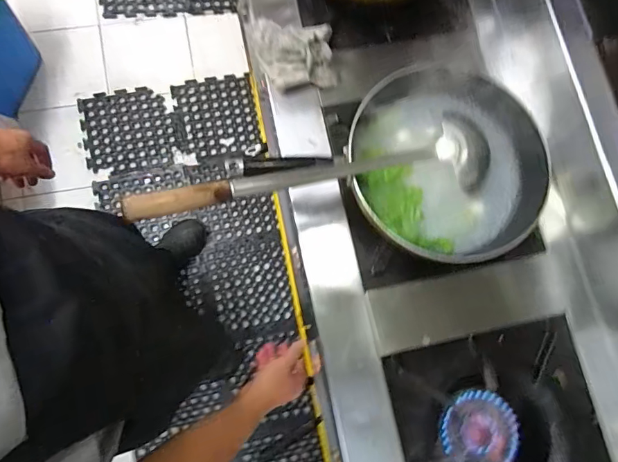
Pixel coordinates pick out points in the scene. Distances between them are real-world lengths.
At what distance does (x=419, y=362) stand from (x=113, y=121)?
4.456 ft

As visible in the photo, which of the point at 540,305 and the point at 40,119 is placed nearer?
the point at 540,305

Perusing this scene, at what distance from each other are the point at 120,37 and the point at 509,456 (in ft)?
5.717

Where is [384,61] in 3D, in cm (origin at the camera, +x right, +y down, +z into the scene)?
(12.8, -29.0, 74.0)

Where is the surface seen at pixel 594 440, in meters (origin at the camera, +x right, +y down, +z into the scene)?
(0.398, 0.292, 0.605)

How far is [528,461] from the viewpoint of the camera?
63.5 centimetres

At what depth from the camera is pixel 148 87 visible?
1568 mm

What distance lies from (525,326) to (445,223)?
200 mm

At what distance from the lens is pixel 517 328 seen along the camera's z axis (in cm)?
64.9

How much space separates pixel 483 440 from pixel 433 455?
121 mm

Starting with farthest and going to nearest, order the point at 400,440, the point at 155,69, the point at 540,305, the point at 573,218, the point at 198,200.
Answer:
1. the point at 155,69
2. the point at 573,218
3. the point at 540,305
4. the point at 400,440
5. the point at 198,200

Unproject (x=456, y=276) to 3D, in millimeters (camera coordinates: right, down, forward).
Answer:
(227, 71, 671)

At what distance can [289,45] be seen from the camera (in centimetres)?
69.3

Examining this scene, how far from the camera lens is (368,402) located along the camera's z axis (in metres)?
0.624

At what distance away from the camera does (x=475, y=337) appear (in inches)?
25.66

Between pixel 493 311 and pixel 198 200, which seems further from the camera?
pixel 493 311

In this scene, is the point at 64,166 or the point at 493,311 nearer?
the point at 493,311

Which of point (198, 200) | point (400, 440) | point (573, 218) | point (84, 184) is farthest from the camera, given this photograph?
point (84, 184)

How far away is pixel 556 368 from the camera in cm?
65.2

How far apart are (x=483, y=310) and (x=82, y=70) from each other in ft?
5.107

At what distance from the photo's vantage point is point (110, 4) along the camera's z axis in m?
1.626

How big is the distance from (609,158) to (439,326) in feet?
1.225

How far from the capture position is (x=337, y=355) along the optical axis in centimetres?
64.9
